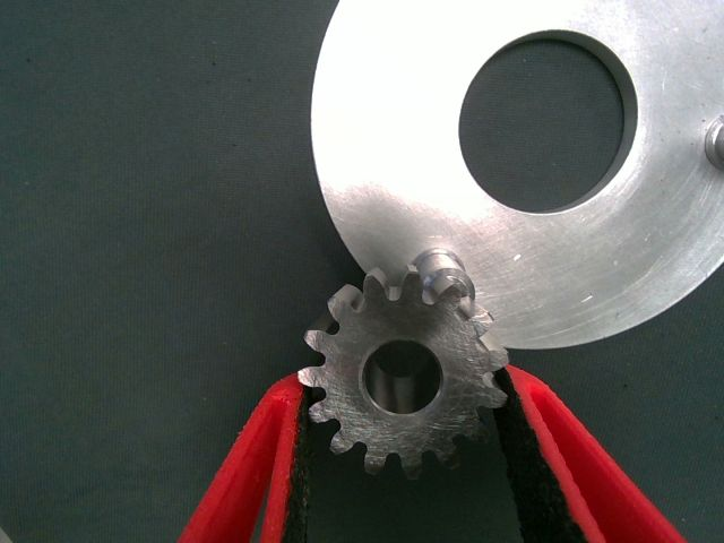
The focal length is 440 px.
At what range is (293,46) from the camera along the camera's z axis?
0.128m

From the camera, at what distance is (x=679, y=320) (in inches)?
5.49

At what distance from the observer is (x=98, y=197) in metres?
0.141

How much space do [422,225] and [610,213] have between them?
0.055 m

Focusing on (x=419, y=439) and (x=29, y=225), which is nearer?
(x=419, y=439)

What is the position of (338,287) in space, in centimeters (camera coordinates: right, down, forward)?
(-0.8, 0.3, 14.3)

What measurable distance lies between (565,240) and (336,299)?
0.262 feet

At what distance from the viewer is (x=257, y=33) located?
12.8cm

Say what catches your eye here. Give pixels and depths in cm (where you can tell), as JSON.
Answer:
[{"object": "silver carrier disc", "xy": [430, 191], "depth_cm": 12.8}, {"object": "planetary gear", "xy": [403, 380]}]

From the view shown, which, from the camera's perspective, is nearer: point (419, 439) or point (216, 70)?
point (419, 439)

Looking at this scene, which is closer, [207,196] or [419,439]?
[419,439]

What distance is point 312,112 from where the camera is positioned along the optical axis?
124mm

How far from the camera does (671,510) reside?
0.154 meters

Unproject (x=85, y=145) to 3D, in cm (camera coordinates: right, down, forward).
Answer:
(-8.9, -4.3, 13.7)

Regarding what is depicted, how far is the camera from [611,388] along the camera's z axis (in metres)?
0.146

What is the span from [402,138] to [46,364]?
14.8 cm

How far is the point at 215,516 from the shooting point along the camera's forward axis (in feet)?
0.203

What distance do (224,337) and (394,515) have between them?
0.090m
